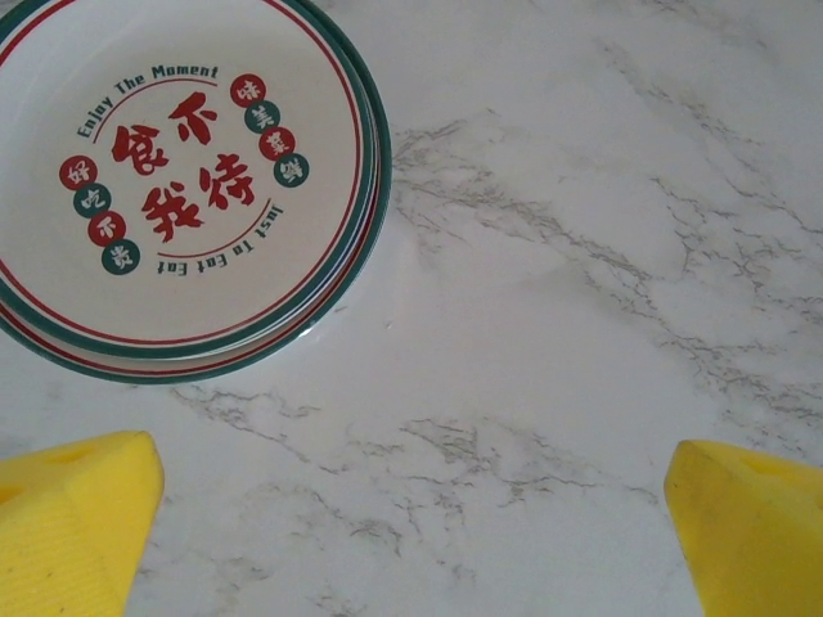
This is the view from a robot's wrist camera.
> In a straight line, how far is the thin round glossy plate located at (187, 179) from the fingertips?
approx. 19.0 cm
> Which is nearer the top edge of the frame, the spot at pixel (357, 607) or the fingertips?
the fingertips
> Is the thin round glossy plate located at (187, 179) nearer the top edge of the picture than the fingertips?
yes
